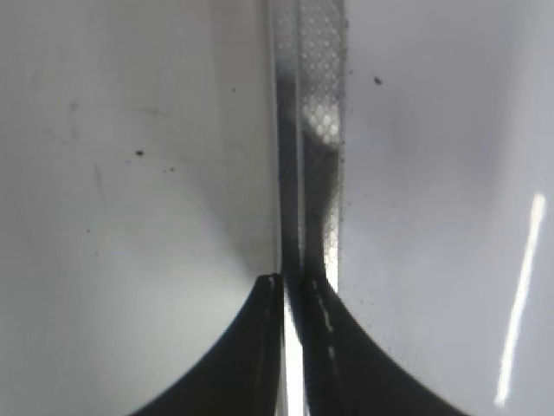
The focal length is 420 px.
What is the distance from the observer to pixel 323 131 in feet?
0.318

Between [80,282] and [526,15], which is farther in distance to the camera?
[80,282]

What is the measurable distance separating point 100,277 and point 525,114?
11.1 centimetres

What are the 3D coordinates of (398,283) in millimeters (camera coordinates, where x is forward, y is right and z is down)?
(115, 33, 24)

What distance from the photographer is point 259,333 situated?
0.086m

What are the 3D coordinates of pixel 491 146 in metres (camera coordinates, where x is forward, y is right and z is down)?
(0.099, 0.050, -0.011)

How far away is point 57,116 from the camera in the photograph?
98 millimetres

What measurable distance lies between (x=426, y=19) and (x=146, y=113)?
0.064 metres

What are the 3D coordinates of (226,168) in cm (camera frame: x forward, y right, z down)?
(10.3, -1.2, -0.6)

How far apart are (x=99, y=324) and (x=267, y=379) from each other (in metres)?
0.065

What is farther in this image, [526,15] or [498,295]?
[498,295]

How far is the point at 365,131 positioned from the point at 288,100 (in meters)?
0.019

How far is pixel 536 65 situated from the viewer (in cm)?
9.3

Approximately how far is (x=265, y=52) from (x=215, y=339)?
8.0 cm

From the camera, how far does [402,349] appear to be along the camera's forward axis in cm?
12.6

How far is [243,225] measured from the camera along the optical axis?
0.360 feet

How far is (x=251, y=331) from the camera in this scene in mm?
87

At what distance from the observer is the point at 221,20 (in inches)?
3.51

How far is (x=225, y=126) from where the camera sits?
99mm
